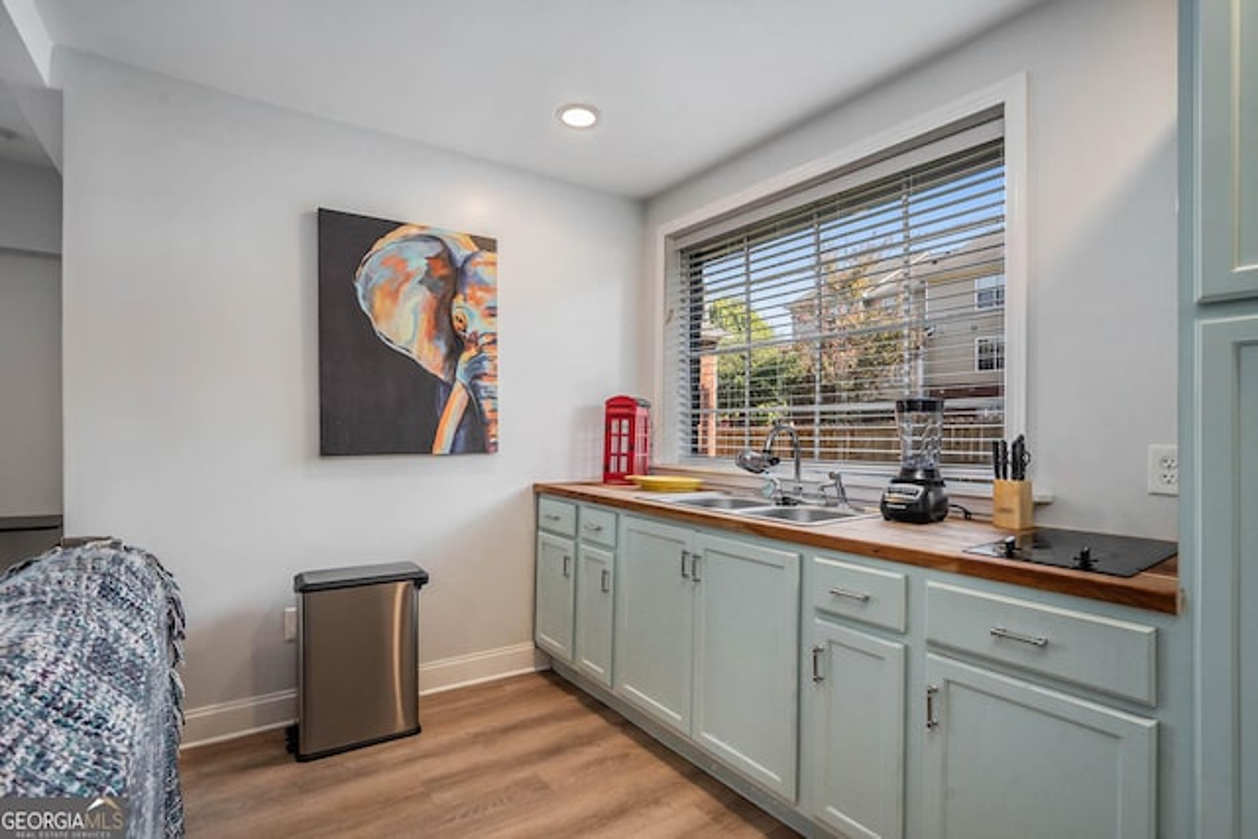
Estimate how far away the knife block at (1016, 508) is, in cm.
178.7
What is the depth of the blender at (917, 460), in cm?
197.8
